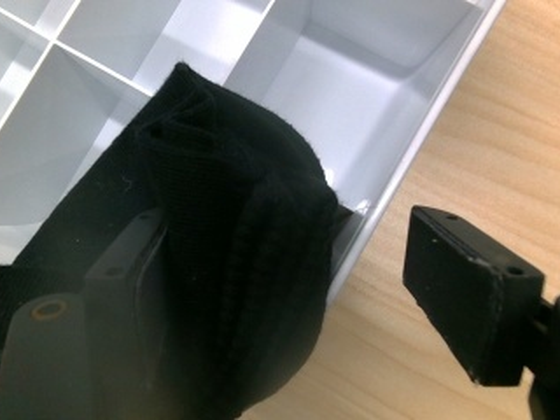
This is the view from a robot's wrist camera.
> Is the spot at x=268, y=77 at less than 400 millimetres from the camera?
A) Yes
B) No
A
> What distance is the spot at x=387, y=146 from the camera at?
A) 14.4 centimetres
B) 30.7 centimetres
A
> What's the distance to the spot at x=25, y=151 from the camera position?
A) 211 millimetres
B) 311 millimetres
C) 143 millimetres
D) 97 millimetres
C
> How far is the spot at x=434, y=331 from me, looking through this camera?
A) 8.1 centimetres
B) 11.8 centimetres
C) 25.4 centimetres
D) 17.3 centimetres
D
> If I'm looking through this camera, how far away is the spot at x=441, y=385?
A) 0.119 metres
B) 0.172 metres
B
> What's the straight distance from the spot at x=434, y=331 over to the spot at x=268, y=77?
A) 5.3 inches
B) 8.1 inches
A
